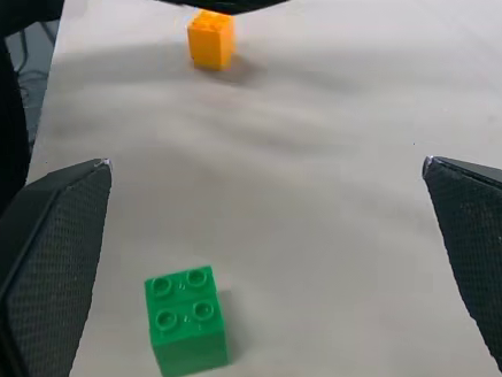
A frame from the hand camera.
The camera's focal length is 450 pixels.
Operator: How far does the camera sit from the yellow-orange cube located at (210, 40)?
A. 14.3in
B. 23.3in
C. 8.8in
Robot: A. 14.3in
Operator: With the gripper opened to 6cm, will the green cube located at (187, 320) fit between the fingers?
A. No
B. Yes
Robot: B. Yes
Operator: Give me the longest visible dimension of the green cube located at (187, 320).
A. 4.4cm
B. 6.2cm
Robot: A. 4.4cm
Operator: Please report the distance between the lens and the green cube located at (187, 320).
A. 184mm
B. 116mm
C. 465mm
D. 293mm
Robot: A. 184mm
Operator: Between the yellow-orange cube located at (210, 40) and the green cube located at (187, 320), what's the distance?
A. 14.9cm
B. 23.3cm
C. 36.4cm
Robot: B. 23.3cm
